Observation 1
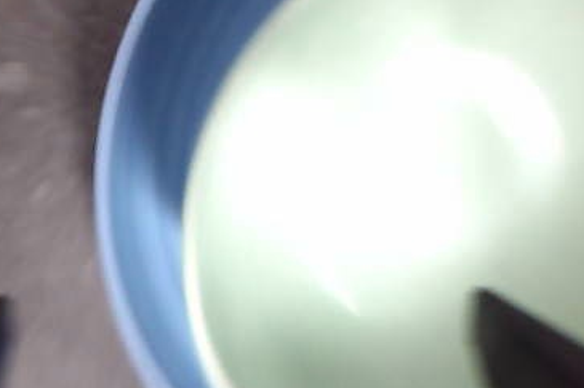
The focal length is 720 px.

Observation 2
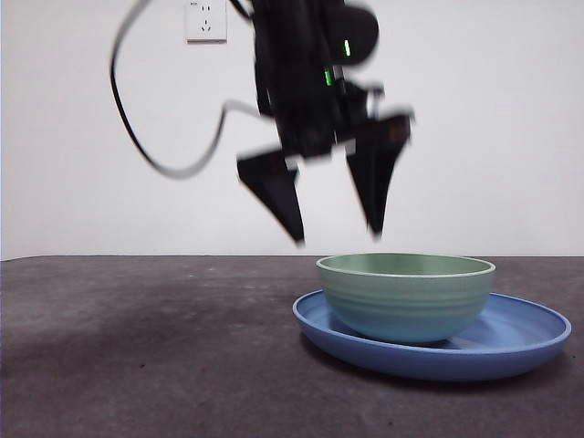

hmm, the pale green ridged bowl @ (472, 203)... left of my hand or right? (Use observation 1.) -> right
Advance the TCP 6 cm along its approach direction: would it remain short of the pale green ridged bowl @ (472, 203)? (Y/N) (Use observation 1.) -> Y.
